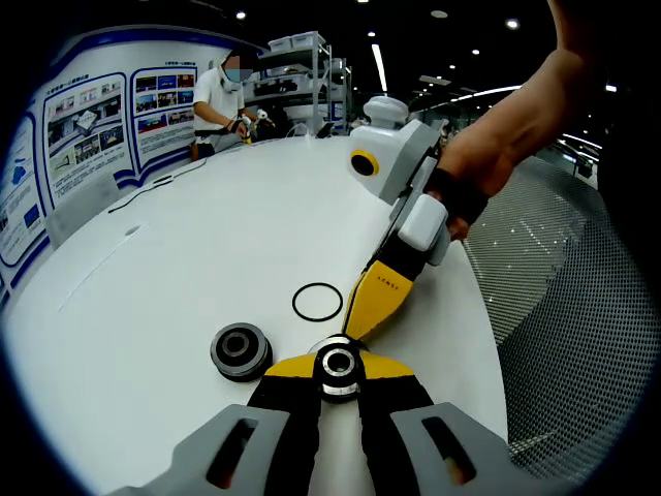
**Distance of the spot at pixel x=335, y=239 from the lens in centimeters?**
27.0cm

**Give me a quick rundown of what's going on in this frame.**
A gripper with yellow-tipped fingers is at a white table, holding a small round metal part, while a second hand-held yellow-tipped tool reaches in from the right. A dark ring and another round dark part lie on the table nearby. In the background, someone in a white top stands near shelving and wall posters.

**Which lies at the greater depth: the spot at pixel x=376, y=163 or the person at x=220, y=93?**
the person at x=220, y=93

**If I drew a straight line from the spot at pixel x=469, y=393 to the person at x=220, y=93, how long would it be in centimeters?**
180.6cm

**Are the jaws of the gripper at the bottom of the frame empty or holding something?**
Holding a round metal part

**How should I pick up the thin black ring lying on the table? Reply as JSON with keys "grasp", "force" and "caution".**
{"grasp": "pinch one side of the band with the fingertips close to the table", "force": "light", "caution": "it's thin and lies flat, so avoid jamming the fingertips into the table or stretching the ring"}

